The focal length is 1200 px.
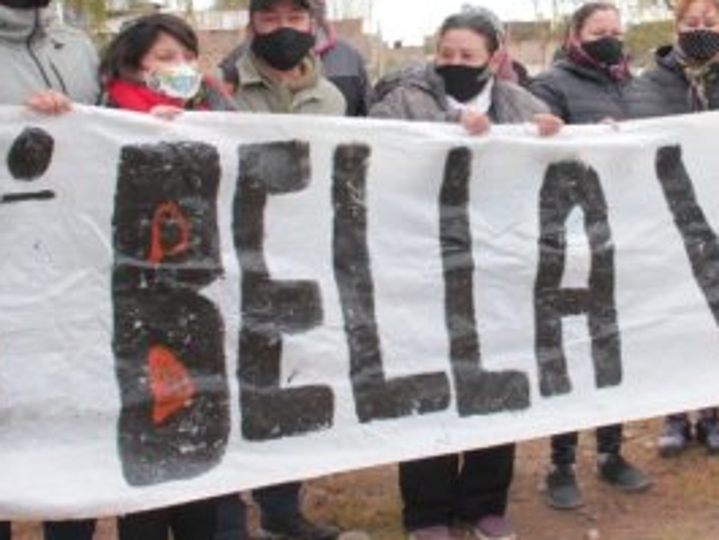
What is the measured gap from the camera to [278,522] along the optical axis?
13.7 feet

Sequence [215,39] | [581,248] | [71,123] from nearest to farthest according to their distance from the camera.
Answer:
[71,123], [581,248], [215,39]

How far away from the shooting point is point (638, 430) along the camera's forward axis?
5188 mm

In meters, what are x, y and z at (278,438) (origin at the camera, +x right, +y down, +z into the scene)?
(-0.23, 0.48, 3.56)

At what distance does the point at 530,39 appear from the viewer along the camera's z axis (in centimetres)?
4960

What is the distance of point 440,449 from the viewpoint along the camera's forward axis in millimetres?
3751

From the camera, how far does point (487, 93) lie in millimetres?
4033

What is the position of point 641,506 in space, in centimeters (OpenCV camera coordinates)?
(102, 85, 432)

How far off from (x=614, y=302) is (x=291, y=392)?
44.9 inches

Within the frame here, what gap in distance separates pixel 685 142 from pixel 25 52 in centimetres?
214

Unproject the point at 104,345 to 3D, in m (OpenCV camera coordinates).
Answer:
(-0.68, 0.20, 3.37)

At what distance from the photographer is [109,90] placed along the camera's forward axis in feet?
11.6

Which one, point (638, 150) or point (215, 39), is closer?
point (638, 150)

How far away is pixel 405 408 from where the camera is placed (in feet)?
12.2

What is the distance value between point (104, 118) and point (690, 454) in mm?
2747

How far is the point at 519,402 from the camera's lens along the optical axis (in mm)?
3838

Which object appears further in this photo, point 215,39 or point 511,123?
point 215,39

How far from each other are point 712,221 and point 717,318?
0.34m

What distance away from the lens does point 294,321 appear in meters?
3.60

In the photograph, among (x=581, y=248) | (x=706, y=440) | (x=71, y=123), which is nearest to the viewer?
(x=71, y=123)

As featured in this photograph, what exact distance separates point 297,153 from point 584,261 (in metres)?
1.05

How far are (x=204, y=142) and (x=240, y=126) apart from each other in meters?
0.12

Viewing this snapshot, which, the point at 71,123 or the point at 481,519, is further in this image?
the point at 481,519
